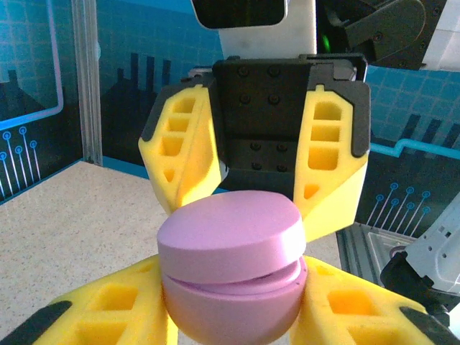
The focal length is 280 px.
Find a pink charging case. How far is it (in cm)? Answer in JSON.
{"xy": [232, 246], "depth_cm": 6.0}
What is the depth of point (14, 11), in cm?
52.2
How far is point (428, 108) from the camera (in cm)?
57.6
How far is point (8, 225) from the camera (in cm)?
52.2
